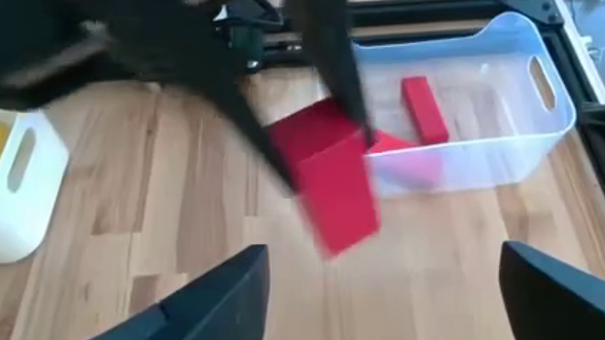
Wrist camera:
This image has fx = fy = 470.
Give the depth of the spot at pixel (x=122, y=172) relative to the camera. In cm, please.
44.9

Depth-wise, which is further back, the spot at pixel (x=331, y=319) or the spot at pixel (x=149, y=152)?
spot at pixel (x=149, y=152)

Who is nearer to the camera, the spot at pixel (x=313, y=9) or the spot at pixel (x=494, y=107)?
spot at pixel (x=313, y=9)

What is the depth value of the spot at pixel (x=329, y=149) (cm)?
16.9

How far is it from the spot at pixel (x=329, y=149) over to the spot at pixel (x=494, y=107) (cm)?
33.8

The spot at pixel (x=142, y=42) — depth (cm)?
14.9

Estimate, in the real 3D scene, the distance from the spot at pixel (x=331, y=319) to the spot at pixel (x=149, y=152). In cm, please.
23.7

